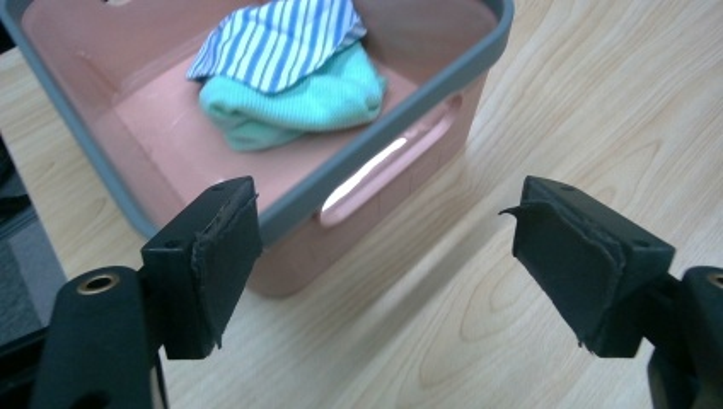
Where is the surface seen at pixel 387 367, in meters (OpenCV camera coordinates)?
(0.013, 0.079, 0.180)

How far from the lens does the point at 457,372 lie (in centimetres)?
17.5

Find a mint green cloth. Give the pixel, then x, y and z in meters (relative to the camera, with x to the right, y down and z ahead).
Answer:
(299, 103), at (-0.038, -0.061, 0.222)

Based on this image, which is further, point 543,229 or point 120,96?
point 120,96

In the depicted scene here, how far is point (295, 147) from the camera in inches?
9.77

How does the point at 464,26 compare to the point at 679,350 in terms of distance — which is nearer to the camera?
the point at 679,350

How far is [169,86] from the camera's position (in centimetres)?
29.8

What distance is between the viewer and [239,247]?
0.09 m

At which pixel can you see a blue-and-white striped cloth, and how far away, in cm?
(277, 38), 24.8 cm

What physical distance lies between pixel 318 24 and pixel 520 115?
5.93 inches

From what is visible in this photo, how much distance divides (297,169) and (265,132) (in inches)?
1.21

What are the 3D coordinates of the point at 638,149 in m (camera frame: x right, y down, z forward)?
(0.168, -0.034, 0.223)

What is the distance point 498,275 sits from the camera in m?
0.20

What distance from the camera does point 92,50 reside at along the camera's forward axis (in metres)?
0.28

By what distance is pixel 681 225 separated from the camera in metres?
0.20

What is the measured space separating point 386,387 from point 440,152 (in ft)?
0.41

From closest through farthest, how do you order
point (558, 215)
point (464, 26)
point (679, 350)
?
point (679, 350) < point (558, 215) < point (464, 26)

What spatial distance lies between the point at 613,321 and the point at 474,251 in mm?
131

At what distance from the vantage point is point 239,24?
9.78 inches
